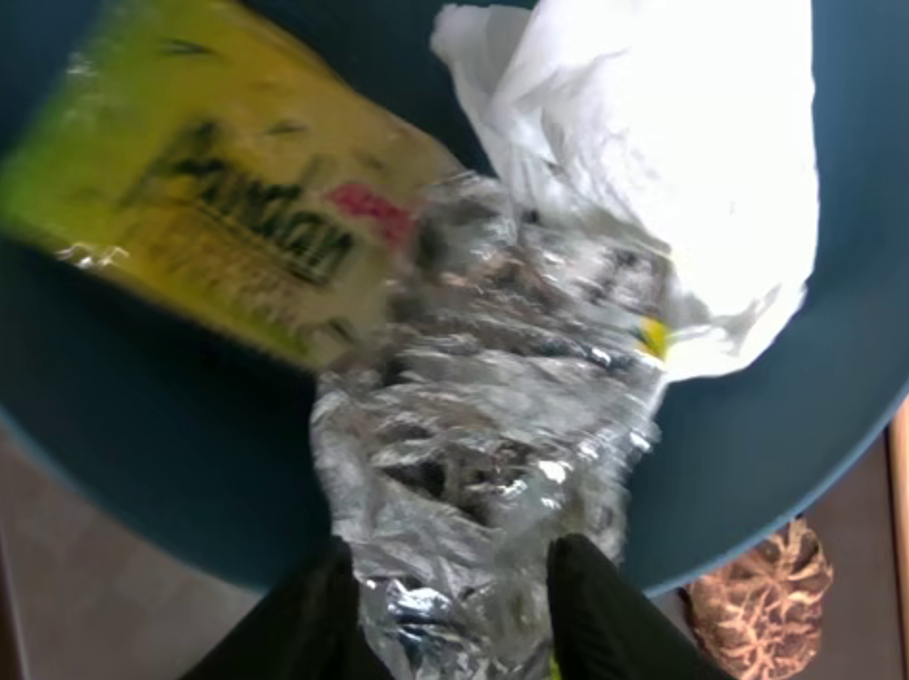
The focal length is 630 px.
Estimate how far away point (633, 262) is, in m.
0.12
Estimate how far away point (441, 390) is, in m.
0.10
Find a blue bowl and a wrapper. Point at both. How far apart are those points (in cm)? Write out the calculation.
Blue bowl: at (154, 415), depth ~ 11.4 cm
Wrapper: at (483, 415), depth ~ 10.4 cm
Gap in the image plane ~ 6.0 cm
Depth gap = 11.4 - 10.4 = 1.0 cm
Straight-line distance = sqrt(gap in the image plane**2 + depth gap**2) = sqrt(6.0**2 + 1.0**2) = 6.1 cm
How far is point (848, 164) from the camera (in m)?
0.14
